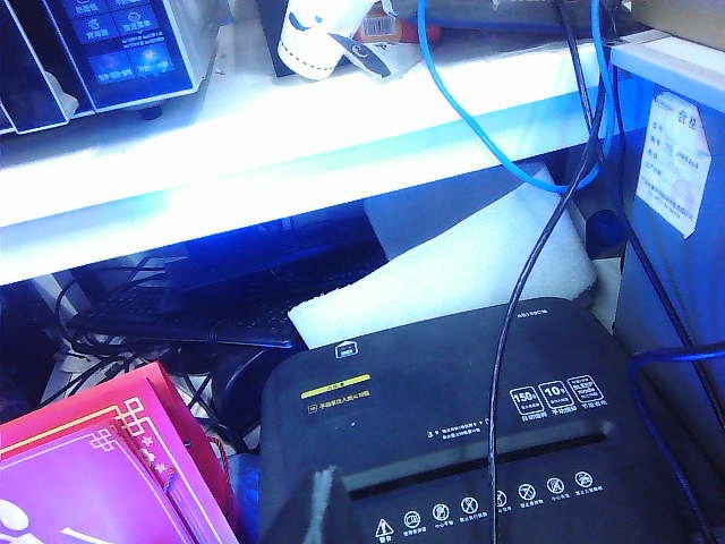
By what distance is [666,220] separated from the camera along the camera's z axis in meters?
0.38

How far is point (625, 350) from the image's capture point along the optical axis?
485 mm

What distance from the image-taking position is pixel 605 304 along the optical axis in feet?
1.77

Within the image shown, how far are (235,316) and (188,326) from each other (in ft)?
0.20

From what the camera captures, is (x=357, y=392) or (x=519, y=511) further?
(x=357, y=392)

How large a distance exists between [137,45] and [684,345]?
454 mm

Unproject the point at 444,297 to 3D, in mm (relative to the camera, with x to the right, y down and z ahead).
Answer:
(81, 29, 553)

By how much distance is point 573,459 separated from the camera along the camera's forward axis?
1.284 feet

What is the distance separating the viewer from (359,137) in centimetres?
41.2

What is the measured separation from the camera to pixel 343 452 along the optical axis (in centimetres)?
42.9

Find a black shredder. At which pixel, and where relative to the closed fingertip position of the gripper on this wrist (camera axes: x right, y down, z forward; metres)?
[453,431], offset (0.079, 0.096, 0.331)

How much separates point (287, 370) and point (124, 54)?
0.31 metres

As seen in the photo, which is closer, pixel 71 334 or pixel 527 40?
pixel 527 40

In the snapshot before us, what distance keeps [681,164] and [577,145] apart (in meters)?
0.12

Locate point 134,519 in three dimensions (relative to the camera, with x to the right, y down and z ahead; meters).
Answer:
(-0.228, 0.242, 0.503)

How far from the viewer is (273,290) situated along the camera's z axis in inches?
26.85

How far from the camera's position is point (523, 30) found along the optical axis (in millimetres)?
416

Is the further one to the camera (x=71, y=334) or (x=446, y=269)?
(x=71, y=334)
